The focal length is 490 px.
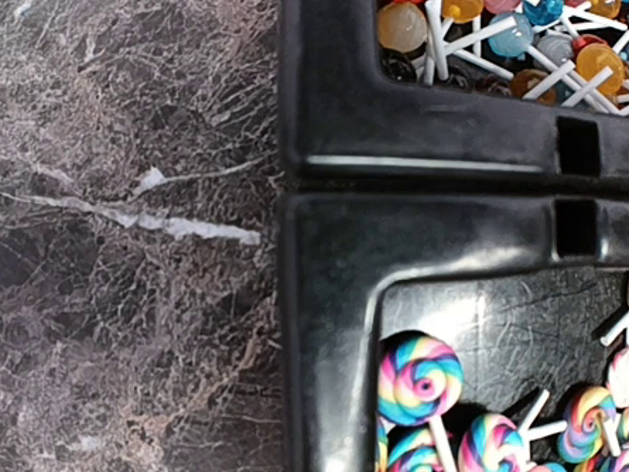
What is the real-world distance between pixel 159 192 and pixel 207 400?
72 millimetres

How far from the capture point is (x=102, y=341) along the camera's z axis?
15.5cm

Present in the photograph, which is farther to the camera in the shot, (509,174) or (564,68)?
(564,68)

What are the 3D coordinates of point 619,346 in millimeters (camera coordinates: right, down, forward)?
(108, 39, 145)

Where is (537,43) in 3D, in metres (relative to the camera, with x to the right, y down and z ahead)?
(0.067, -0.059, 0.129)

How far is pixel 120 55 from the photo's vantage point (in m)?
0.15

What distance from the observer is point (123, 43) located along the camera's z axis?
0.508 feet

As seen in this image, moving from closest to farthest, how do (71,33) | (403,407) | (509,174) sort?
(509,174) → (403,407) → (71,33)

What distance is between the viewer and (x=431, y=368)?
12.3cm

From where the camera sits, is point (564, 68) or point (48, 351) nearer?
point (564, 68)

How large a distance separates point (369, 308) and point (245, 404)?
0.404ft

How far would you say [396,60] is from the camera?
12.2 cm

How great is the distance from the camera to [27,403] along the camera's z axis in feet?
0.51

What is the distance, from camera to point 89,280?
15.5 cm

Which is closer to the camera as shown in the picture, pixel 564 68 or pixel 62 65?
pixel 564 68

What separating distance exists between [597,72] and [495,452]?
0.11 meters

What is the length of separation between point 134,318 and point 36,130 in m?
0.08

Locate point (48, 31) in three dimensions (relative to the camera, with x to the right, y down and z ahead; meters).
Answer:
(-0.100, -0.078, 0.154)

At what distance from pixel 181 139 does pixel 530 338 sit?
0.13 m

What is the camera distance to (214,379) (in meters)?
0.16

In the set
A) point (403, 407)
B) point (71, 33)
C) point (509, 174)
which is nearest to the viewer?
point (509, 174)

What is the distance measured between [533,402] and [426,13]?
4.73 inches

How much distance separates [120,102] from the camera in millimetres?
155
